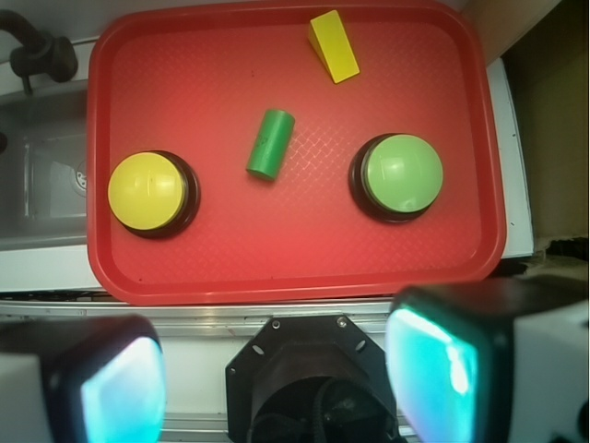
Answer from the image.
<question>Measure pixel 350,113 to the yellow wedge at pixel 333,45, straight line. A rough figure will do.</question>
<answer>Approx. 7 centimetres</answer>
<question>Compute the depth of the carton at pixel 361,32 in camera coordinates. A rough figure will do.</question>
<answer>I don't see a carton.</answer>
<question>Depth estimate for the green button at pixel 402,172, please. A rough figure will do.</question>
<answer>Approx. 27 centimetres</answer>
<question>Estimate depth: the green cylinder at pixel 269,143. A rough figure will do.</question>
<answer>Approx. 28 centimetres</answer>
